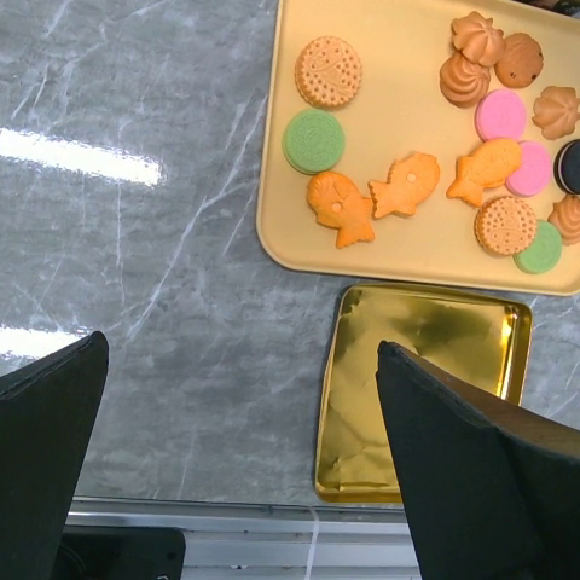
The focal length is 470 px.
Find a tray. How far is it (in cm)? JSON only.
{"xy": [399, 115], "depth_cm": 35.7}
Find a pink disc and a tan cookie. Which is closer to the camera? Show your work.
Pink disc: at (500, 114), depth ~ 37.1 cm
Tan cookie: at (329, 69), depth ~ 33.0 cm
Compare the depths: 33.0 < 37.1
Closer to the camera: tan cookie
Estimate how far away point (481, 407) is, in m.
0.090
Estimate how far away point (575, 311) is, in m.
0.420
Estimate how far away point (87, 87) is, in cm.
30.7
